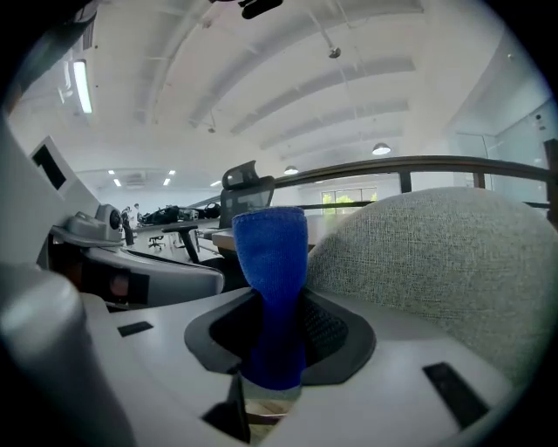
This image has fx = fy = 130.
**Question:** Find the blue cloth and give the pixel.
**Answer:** x=270, y=261

